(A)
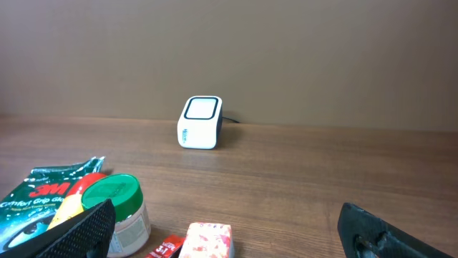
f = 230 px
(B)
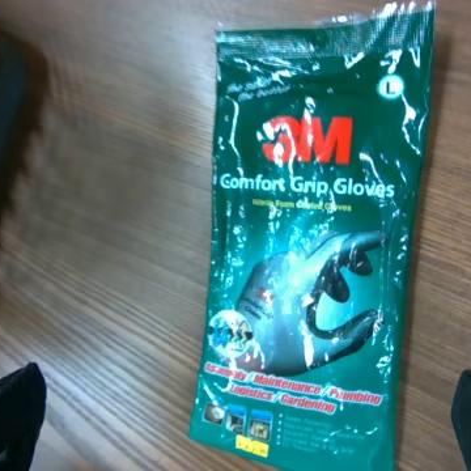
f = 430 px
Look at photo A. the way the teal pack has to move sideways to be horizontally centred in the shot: right.
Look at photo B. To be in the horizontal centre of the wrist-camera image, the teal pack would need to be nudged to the left.
